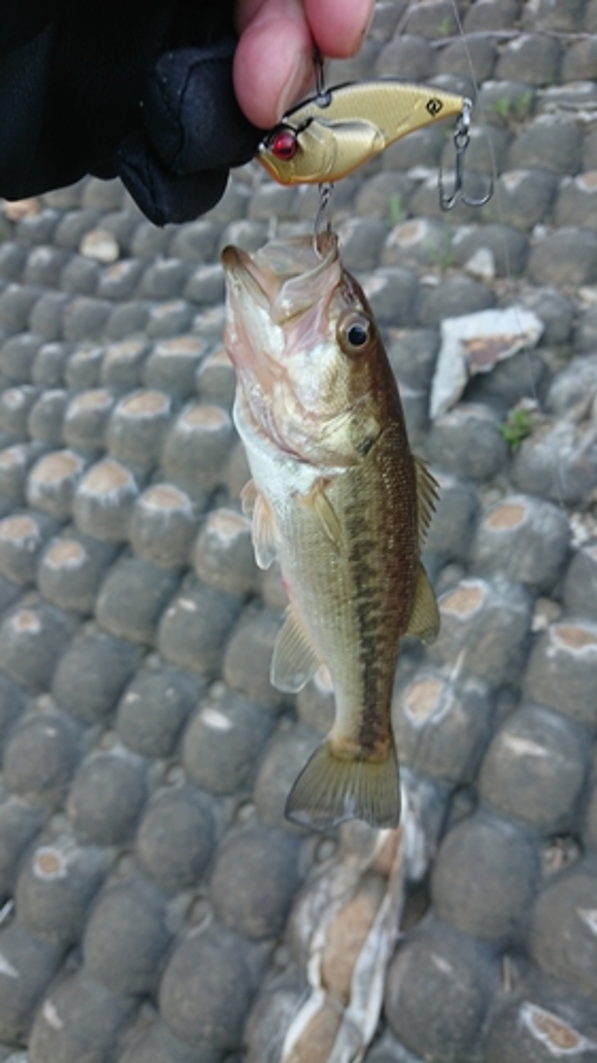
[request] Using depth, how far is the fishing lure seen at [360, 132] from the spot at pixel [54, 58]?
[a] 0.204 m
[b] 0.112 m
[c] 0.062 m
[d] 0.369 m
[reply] b
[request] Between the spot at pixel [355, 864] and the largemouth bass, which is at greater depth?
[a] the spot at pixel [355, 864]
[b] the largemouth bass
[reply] a
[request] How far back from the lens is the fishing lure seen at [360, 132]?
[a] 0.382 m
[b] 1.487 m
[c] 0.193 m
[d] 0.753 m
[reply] a
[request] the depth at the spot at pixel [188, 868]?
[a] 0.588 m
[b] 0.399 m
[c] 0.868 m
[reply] a
